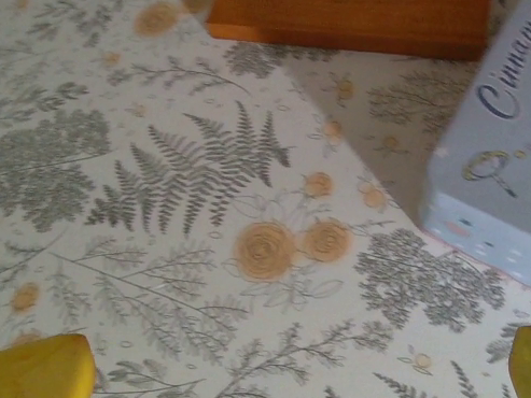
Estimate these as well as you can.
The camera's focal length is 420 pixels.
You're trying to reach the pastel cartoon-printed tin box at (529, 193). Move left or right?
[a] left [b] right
b

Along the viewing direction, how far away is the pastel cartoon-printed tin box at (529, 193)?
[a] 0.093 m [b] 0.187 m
b

